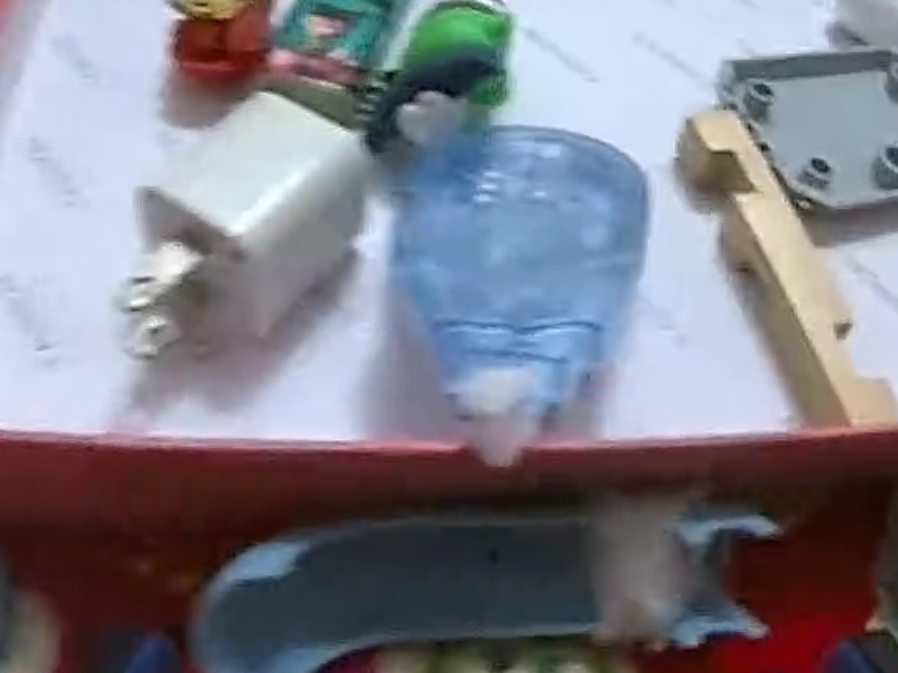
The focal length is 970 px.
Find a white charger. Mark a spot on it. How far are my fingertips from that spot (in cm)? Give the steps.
Where the fingertips would meet: at (493, 631), depth ≈ 13.1 cm
White charger: at (260, 209), depth ≈ 13.7 cm
Forward = object depth - fingertip depth = 13.7 - 13.1 = 0.6 cm
Right of the fingertips ≈ -3.4 cm
Down from the fingertips ≈ -6.0 cm
Total distance = sqrt(forward^2 + right^2 + down^2) = sqrt(0.6^2 + (-3.4)^2 + (-6.0)^2) = 6.9 cm
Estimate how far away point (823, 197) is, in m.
0.182
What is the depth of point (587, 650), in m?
0.134
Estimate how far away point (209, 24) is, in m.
0.178
